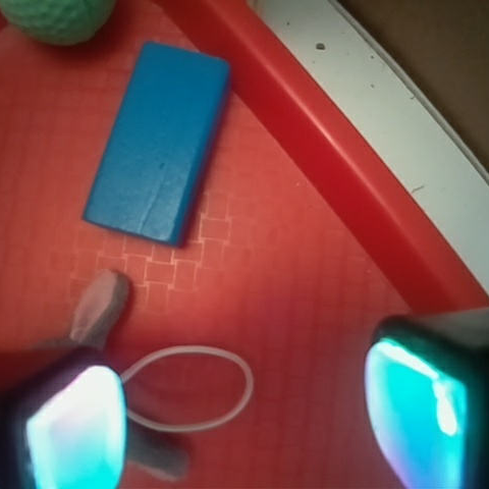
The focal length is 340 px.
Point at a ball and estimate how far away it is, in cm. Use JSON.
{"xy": [55, 17], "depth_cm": 9.1}
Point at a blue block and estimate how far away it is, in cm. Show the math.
Pixel: (157, 140)
Edges: (113, 127), (208, 157)
Size in pixels = √((208 - 113)² + (157 - 127)²) = 100 px
Physical size ≈ 3.0 cm
Distance from the camera = focal length × physical size / size in pixels = 340 × 3.0 / 100 = 10.2 cm
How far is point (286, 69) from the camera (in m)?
0.101
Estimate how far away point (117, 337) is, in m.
0.111
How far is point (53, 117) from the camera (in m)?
0.114
